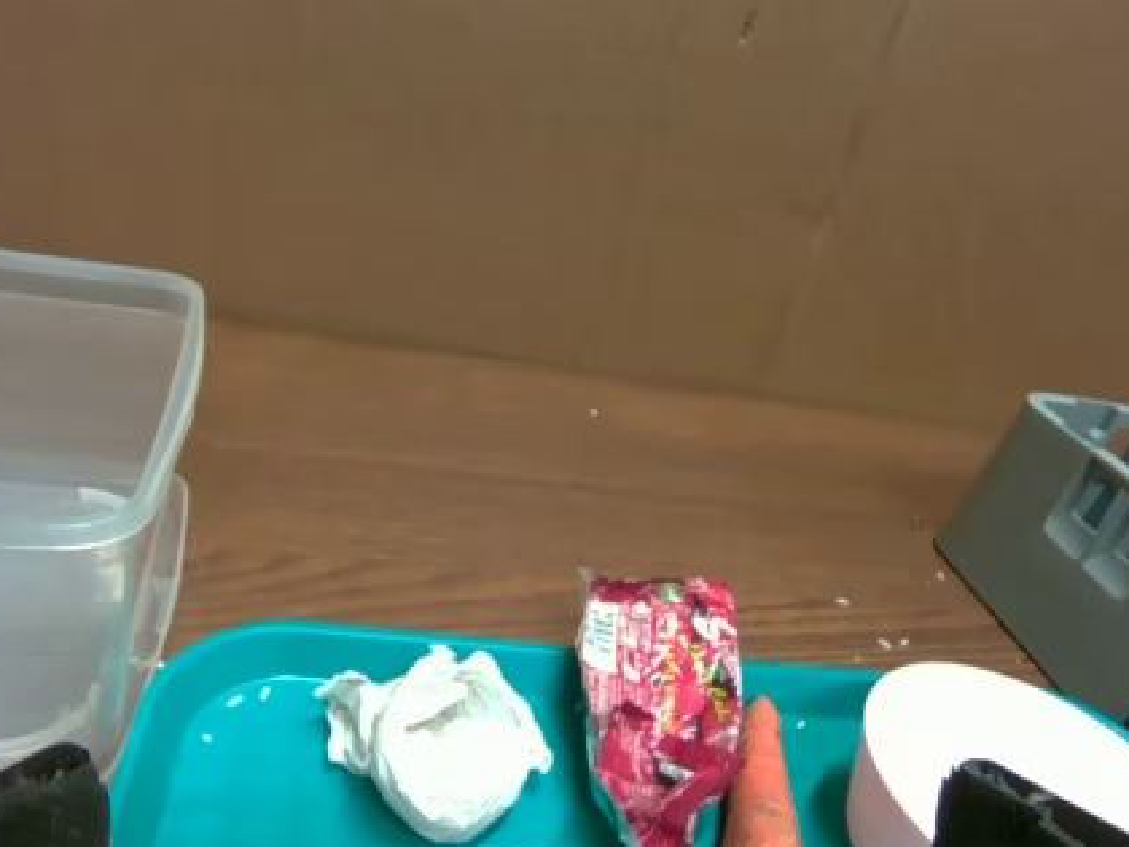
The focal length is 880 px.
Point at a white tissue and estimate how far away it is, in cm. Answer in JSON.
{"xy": [434, 730], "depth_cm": 28.3}
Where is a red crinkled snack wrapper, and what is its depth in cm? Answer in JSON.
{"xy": [657, 643], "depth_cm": 34.3}
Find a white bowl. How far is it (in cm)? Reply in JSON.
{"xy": [947, 713], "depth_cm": 33.7}
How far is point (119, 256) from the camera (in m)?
0.567
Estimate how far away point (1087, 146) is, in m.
0.612
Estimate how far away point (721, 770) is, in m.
0.296
